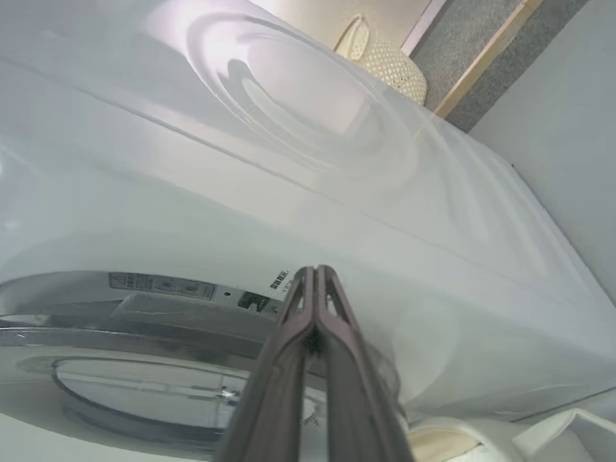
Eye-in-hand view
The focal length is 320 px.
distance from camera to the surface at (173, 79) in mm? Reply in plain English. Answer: It's about 238 millimeters away.
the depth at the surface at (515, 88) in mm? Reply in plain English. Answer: Looks like 714 millimeters.
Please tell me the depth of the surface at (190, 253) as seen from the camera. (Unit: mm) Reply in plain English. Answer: Approximately 211 millimeters.
